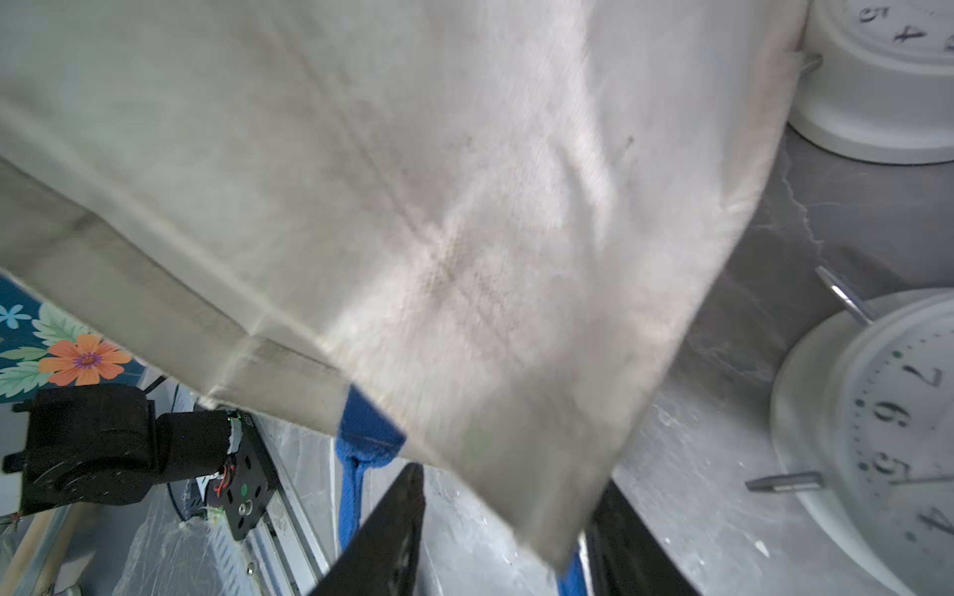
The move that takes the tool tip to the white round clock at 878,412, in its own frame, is 13.4 centimeters to the right, 0.1 centimeters up and 2.4 centimeters forward.
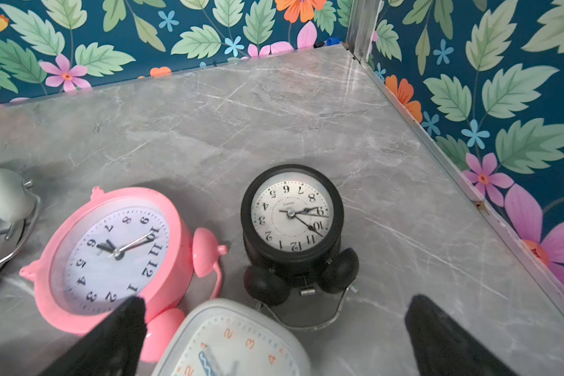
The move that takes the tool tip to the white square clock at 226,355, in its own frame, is 2.5 centimeters to the left, 7.6 centimeters down and 2.8 centimeters forward.
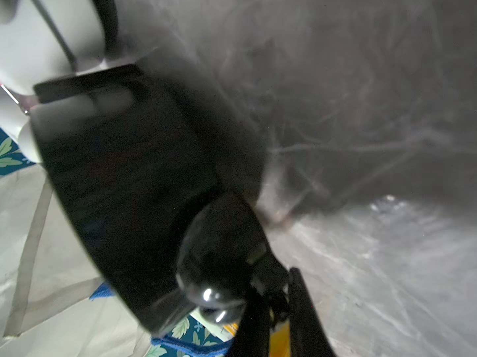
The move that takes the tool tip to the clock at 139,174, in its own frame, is 5.0 centimeters to the left, 4.6 centimeters up and 0.6 centimeters forward.
